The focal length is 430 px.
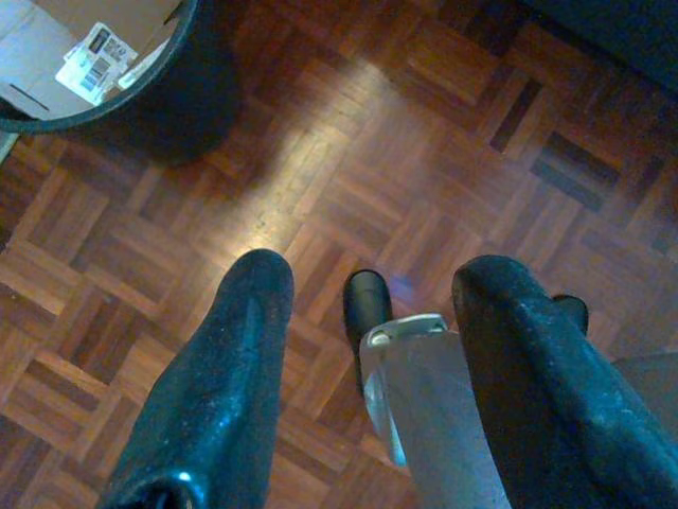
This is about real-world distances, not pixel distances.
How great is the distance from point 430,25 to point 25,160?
64.5cm

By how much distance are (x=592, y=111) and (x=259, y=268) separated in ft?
2.400

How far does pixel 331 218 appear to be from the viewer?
650mm

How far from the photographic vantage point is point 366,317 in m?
0.603

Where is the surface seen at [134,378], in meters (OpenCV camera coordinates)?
(-0.300, 0.183, 0.641)

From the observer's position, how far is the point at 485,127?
0.652m

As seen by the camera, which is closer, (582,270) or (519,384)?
(519,384)

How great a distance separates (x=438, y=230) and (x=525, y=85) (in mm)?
261

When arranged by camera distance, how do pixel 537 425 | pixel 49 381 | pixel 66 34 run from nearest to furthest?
pixel 537 425 → pixel 66 34 → pixel 49 381

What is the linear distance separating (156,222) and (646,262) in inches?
29.44

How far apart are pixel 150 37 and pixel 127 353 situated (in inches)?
17.19

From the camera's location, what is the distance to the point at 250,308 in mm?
73

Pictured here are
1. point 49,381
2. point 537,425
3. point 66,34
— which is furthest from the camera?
point 49,381

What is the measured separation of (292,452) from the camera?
2.119 feet

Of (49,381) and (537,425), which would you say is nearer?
(537,425)

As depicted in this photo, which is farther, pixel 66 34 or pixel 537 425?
pixel 66 34

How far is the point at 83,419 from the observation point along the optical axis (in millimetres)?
642

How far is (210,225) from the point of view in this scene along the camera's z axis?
647 mm

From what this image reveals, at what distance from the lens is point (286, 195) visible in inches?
25.55

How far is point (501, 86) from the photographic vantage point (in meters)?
0.652

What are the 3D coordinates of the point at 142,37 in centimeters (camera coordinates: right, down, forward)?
(-23.3, -26.2, 51.9)

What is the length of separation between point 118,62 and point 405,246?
446mm

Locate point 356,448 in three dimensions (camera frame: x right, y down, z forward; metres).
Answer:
(0.030, 0.289, 0.645)
